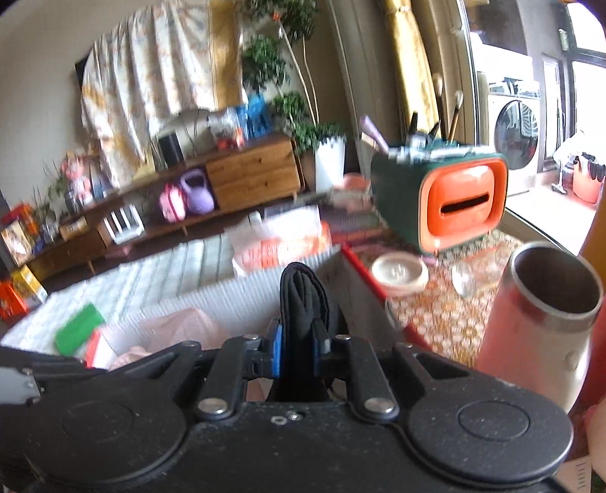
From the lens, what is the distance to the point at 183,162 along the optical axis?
1552mm

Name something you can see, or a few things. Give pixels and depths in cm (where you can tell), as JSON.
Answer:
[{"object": "pink steel cup", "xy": [545, 315]}, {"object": "folded black cloth", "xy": [301, 303], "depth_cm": 14.9}]

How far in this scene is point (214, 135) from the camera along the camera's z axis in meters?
1.441

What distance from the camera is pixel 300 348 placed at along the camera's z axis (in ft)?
0.434

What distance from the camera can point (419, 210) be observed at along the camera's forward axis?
0.309 metres

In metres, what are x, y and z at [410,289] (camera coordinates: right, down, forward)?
(0.137, 0.039, 0.323)

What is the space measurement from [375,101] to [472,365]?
1434 mm

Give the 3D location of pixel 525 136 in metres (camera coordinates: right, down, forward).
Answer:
(1.448, -0.768, 1.231)

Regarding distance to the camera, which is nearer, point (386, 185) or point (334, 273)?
point (334, 273)

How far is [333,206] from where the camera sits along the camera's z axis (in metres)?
0.420

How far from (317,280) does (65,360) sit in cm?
17.9

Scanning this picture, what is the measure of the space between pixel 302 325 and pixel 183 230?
1.779 meters

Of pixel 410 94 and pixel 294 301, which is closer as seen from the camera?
pixel 294 301

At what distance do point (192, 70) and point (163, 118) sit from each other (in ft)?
1.088

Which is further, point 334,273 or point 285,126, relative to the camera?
point 285,126

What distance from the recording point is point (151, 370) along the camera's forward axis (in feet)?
0.258

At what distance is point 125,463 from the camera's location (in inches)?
1.45

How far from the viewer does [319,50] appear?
1295mm
